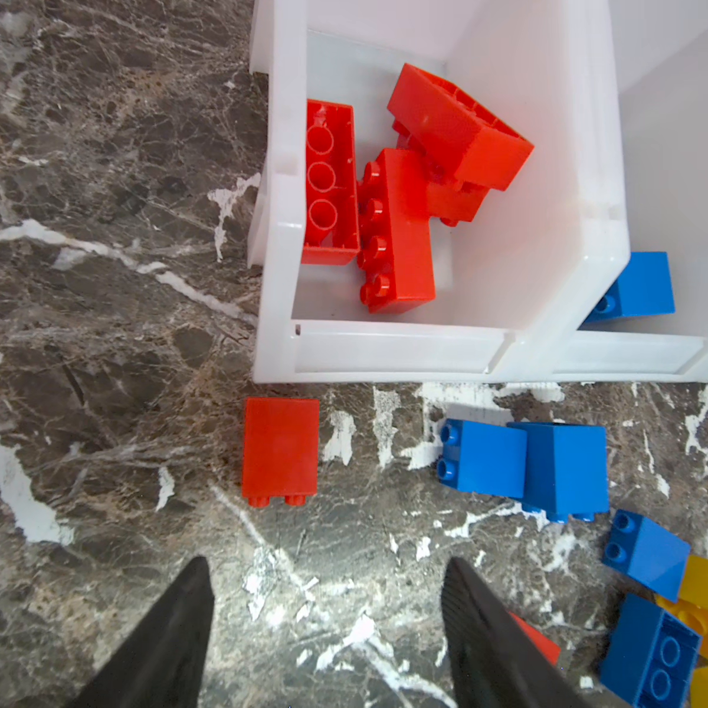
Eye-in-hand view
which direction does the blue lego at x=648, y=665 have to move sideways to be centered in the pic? left
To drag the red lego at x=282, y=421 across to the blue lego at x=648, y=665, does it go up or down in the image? down
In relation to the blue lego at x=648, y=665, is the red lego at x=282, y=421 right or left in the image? left
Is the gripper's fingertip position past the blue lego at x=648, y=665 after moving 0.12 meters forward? yes
